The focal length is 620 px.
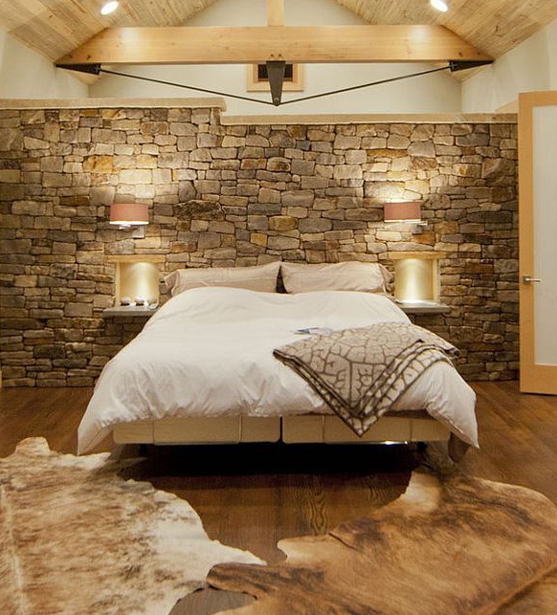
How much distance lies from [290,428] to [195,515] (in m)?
0.74

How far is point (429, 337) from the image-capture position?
374cm

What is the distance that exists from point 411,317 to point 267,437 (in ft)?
7.63

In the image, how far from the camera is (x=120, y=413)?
10.8ft

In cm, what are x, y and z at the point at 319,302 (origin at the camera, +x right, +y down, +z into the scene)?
(31, -4, 473)

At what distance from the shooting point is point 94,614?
2255mm

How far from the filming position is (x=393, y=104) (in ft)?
24.3

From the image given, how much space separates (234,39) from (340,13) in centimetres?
254

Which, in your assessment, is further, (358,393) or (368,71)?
(368,71)

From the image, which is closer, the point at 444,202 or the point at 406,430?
the point at 406,430

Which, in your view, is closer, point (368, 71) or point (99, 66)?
point (99, 66)

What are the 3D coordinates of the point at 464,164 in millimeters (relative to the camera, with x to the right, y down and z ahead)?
(1621, -1245, 5355)

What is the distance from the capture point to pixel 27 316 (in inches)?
209

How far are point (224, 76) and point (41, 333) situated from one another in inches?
154

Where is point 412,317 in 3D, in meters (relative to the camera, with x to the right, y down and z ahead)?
(1.15, 0.07, 5.42)

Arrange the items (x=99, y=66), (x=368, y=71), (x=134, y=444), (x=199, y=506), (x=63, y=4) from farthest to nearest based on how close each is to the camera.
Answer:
(x=368, y=71)
(x=99, y=66)
(x=63, y=4)
(x=134, y=444)
(x=199, y=506)

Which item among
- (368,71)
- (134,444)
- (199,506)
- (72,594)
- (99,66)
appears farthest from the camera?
(368,71)

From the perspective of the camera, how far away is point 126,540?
2732 mm

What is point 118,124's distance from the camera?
17.2 ft

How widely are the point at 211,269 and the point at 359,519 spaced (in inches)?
113

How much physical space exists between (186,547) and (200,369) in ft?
3.10

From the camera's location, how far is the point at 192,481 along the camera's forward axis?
3395 millimetres

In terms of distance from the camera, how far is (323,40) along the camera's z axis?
210 inches
